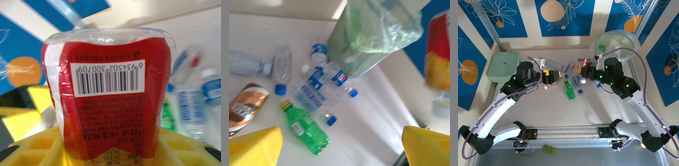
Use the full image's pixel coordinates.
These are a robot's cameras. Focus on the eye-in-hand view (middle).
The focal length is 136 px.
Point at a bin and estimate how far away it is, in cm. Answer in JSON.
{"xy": [377, 30], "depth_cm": 36.3}
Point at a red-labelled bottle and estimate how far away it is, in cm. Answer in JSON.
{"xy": [438, 58], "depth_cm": 16.6}
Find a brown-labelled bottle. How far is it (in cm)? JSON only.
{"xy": [246, 107], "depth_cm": 29.1}
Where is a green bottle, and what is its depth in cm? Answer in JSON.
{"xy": [305, 127], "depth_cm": 33.2}
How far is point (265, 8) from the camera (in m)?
0.53
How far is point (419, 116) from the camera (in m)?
0.73
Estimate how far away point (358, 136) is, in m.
0.46
